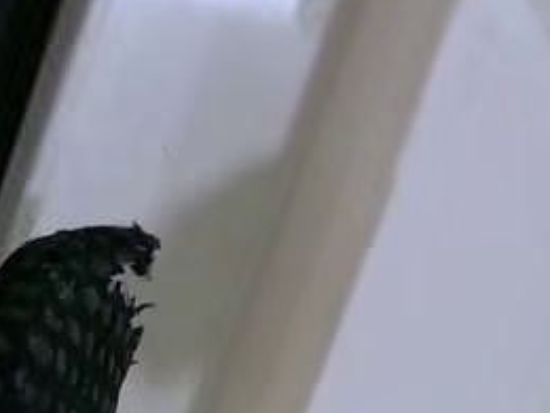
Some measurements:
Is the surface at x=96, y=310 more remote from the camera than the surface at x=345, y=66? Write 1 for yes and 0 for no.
0
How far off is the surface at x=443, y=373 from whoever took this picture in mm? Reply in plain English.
Estimated at 191 mm.
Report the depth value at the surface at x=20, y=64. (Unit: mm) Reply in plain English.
I'd estimate 143 mm.
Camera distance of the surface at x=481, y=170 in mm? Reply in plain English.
It's about 179 mm away.
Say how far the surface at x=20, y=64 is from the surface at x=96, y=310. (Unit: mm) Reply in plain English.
68 mm
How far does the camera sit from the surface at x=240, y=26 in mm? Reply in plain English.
151 mm from the camera.
